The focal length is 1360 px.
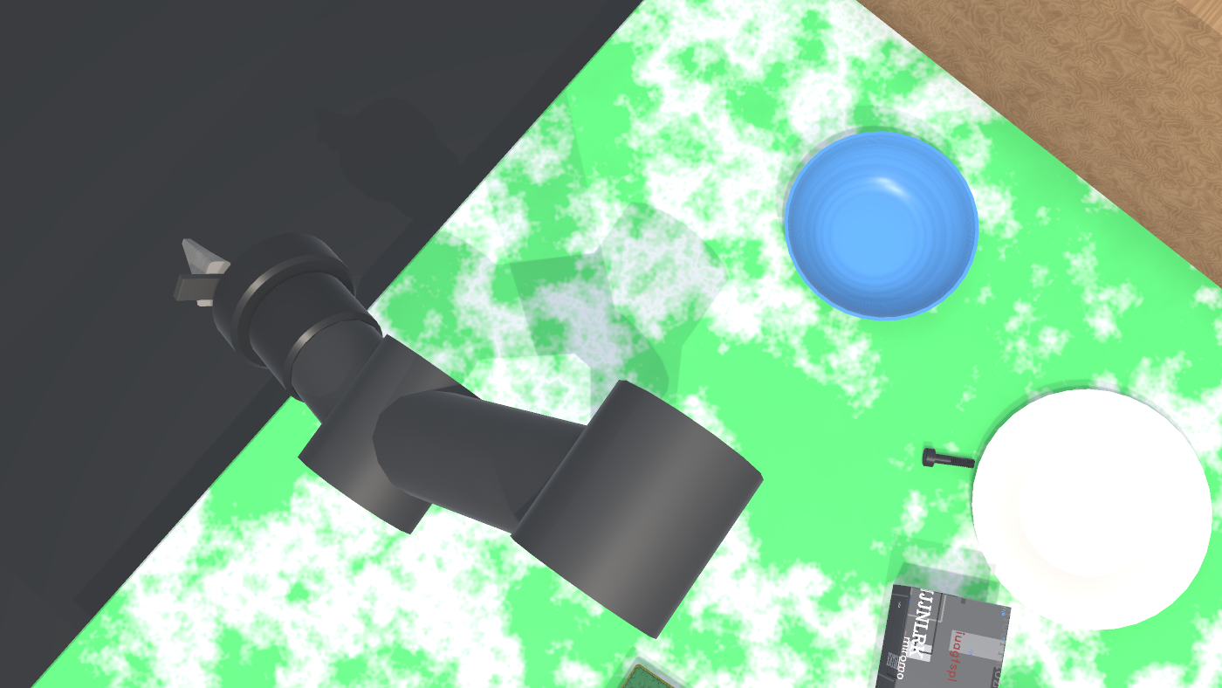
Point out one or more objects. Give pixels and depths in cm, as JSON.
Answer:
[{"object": "plate", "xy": [1092, 509], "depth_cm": 111.6}, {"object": "bowl", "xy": [882, 226], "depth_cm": 115.3}]

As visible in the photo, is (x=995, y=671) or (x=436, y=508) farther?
(x=436, y=508)

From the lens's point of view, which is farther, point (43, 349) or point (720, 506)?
point (43, 349)

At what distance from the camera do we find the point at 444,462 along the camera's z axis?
666 millimetres

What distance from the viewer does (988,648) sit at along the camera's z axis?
103.2cm

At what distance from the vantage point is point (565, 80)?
1960 millimetres

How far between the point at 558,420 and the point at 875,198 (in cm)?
59.1

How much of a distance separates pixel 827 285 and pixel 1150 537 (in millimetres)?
334

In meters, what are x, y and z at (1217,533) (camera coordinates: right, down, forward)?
(0.496, 0.155, 1.116)

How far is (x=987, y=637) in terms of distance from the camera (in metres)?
1.033

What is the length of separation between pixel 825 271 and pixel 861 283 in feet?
0.110

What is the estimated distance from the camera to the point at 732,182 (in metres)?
1.164

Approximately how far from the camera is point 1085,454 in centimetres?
112.3

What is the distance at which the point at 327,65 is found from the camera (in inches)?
77.41

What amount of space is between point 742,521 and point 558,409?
0.584 ft

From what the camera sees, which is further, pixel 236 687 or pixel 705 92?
pixel 705 92

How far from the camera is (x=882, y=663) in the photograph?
1092 millimetres

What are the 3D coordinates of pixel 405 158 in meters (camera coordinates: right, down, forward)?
(-0.293, -0.265, 1.944)
